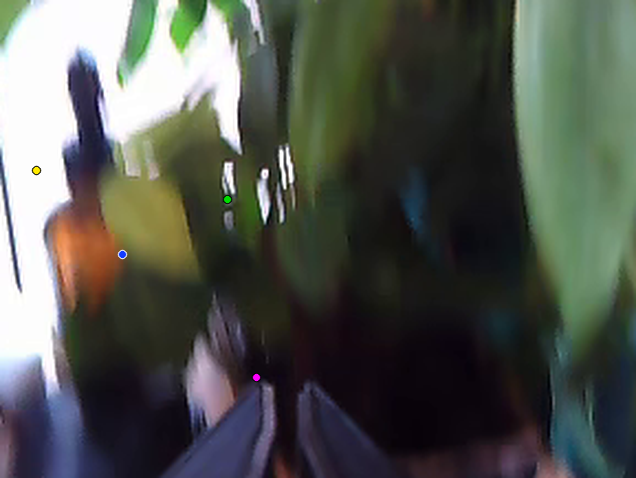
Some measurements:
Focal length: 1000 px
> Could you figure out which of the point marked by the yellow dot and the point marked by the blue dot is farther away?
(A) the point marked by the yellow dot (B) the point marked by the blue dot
A
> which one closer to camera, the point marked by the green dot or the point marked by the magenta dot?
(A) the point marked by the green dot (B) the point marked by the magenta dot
A
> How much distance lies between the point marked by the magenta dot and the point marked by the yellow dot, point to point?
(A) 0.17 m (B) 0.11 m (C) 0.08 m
A
